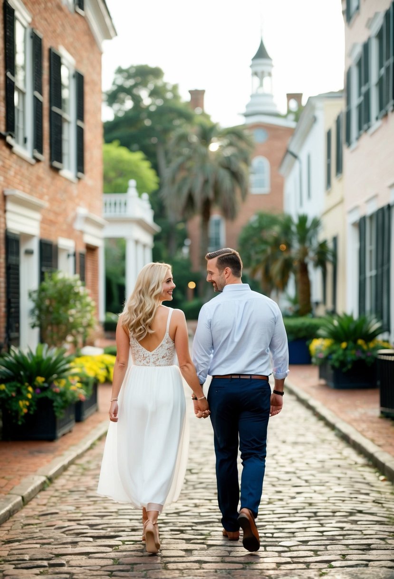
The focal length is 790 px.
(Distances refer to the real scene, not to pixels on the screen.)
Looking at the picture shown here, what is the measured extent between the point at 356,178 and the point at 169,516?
12387mm

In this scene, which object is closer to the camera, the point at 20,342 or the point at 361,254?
the point at 20,342

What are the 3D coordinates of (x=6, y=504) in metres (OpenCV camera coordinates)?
(-1.46, 1.64, 6.05)

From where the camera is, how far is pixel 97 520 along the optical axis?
5.78 meters

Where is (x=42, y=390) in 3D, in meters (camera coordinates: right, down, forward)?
(-1.75, 1.14, 8.90)

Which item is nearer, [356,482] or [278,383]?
[278,383]

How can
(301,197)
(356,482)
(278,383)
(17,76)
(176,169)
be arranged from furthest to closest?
(176,169) > (301,197) > (17,76) > (356,482) > (278,383)

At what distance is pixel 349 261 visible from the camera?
1838cm

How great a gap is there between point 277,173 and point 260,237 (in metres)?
25.5

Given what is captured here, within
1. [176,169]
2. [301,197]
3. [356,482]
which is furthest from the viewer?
[176,169]

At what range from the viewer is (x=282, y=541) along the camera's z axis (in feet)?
16.9

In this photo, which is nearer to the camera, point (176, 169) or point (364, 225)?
point (364, 225)

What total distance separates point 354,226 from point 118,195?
53.8ft

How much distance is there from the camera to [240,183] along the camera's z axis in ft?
121

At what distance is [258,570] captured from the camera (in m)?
4.50

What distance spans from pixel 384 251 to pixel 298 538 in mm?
9188

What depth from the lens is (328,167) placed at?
22625 mm

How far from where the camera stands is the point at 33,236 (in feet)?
42.5

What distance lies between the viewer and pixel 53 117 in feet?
46.5

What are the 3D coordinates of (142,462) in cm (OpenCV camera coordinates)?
(-36, 113, 517)

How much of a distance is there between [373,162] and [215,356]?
434 inches

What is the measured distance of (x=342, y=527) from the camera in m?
5.43

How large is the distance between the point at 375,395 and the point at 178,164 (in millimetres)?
24911
